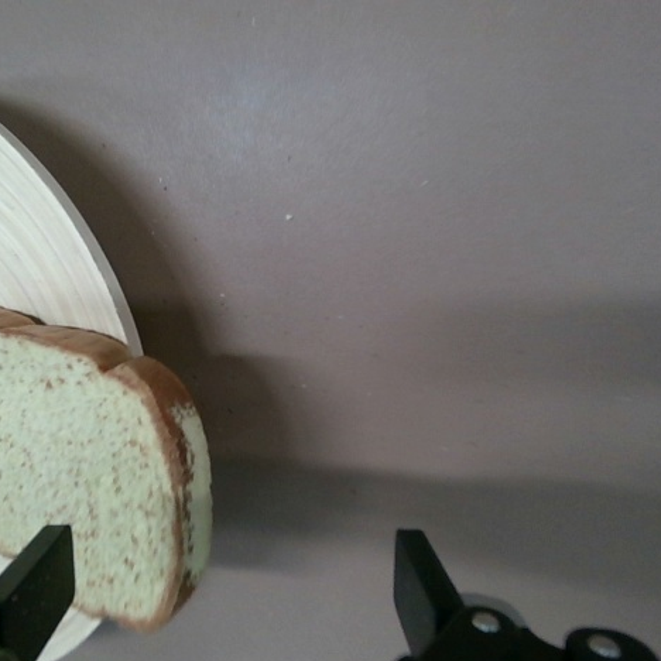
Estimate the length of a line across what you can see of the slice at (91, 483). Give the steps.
Physical size ≈ 11.2 cm
Endpoints: (75, 328), (106, 617)
Apparent size = √((106 - 75)² + (617 - 328)²) = 291 px
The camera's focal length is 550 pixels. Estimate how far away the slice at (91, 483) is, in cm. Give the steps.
Depth = focal length · physical size / apparent size = 550 · 11.2 / 291 = 21.2 cm
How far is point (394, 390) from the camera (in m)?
0.218
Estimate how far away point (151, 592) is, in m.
0.191
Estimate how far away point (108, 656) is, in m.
0.300
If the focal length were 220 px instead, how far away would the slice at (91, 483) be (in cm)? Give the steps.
Depth = focal length · physical size / apparent size = 220 · 11.2 / 291 = 8.5 cm
